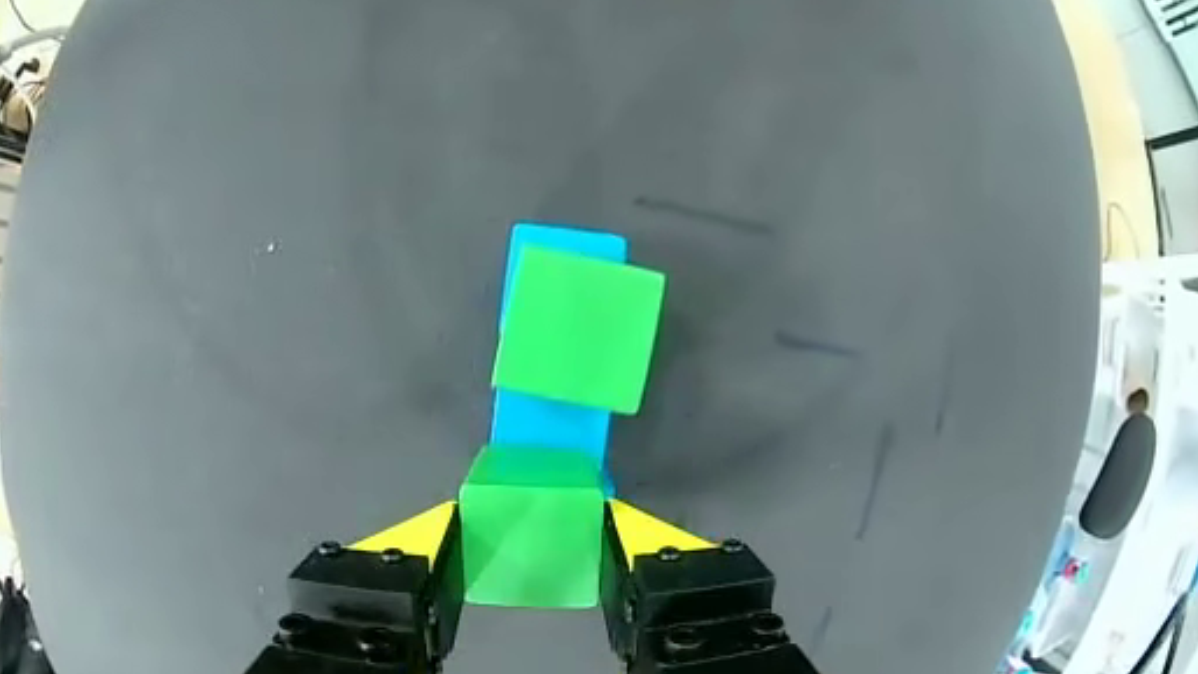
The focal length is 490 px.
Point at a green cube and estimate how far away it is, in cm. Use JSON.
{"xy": [583, 316], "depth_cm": 9.6}
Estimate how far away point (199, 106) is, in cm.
15.0
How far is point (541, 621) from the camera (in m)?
0.156
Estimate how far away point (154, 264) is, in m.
0.152
